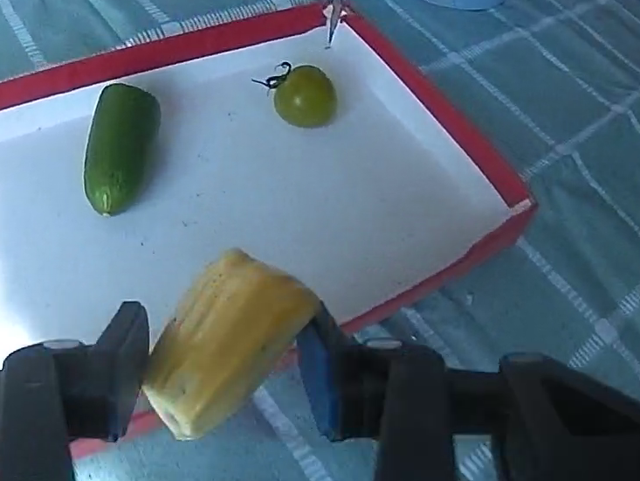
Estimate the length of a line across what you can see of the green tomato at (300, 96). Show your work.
Physical size ≈ 3.4 cm
Opposite edges: (279, 114), (326, 76)
Size in the image = √((326 - 279)² + (114 - 76)²) = 60 px
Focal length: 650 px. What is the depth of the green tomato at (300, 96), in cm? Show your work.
Distance = focal length · physical size / size in the image = 650 · 3.4 / 60 = 36.8 cm
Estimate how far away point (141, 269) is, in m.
0.295
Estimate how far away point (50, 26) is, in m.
0.417
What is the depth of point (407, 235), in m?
0.326
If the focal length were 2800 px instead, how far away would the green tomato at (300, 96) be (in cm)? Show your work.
Distance = focal length · physical size / size in the image = 2800 · 3.4 / 60 = 158.7 cm
